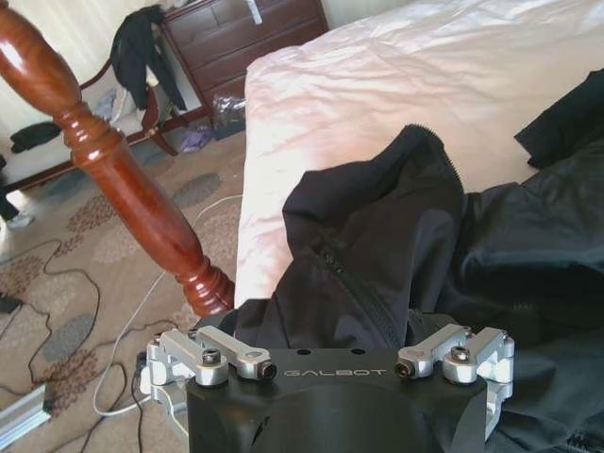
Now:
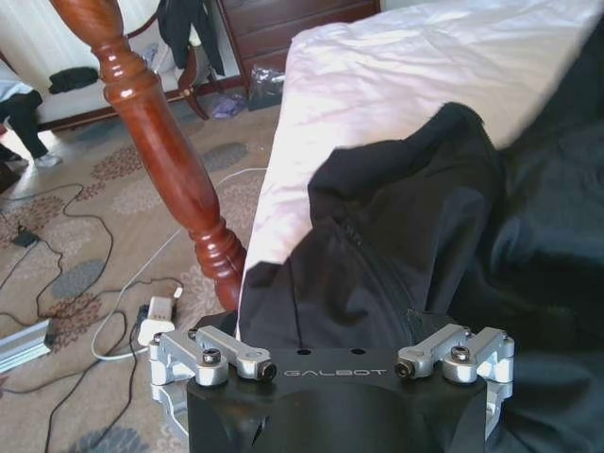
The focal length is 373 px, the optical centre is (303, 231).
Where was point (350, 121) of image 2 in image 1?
[314, 144]
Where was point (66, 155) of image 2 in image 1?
[38, 212]
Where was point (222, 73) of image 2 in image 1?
[184, 107]
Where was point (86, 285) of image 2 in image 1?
[78, 342]
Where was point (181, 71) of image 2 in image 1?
[143, 112]
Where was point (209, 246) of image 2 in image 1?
[197, 287]
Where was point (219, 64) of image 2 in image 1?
[179, 99]
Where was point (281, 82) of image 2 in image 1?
[243, 108]
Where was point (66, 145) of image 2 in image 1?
[37, 202]
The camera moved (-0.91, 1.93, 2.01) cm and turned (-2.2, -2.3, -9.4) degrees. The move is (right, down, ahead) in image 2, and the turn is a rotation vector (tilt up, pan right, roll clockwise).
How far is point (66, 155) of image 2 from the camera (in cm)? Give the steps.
Match in image 1: (38, 212)
Lens distortion: small
Corrected for the turn = (38, 212) rotated by (2.2, 2.3, 9.4) degrees = (66, 157)
Parallax in y = 157 - 155 = 2 px, too small to triangulate
Estimated depth: about 309.8 cm
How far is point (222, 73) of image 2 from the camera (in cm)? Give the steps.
Match in image 1: (184, 107)
Lens distortion: small
Corrected for the turn = (184, 107) rotated by (2.2, 2.3, 9.4) degrees = (222, 76)
Parallax in y = 76 - 73 = 3 px, too small to triangulate
Estimated depth: about 270.3 cm
